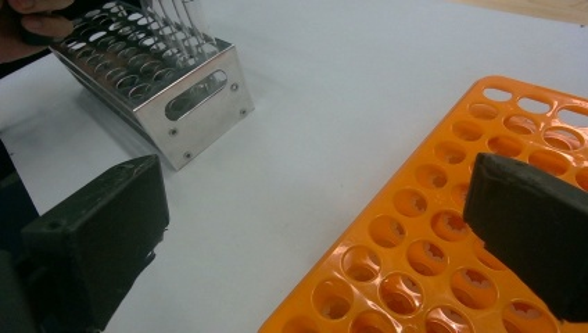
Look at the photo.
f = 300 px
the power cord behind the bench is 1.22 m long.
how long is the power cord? 1.22 m
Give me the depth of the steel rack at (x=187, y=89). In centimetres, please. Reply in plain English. The steel rack at (x=187, y=89) sits 24.6 cm from the camera.
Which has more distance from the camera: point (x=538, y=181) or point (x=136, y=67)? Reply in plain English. Between point (x=538, y=181) and point (x=136, y=67), the one that lies farther from the camera is point (x=136, y=67).
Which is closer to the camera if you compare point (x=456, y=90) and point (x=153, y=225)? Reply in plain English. In the comparison between point (x=456, y=90) and point (x=153, y=225), the closer to the camera is point (x=153, y=225).
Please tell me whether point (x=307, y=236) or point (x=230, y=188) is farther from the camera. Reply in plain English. Given point (x=307, y=236) and point (x=230, y=188), the farther one from the lens is point (x=230, y=188).
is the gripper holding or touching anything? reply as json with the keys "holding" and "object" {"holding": false, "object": null}
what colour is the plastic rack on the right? it's orange.
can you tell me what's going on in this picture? two racks with round holes sit on a pale tabletop, a shiny metal one at the upper left with some clear tubes in it and an orange plastic one on the right. part of a hand shows in the top left corner, and two dark gripper fingers come in from the sides.
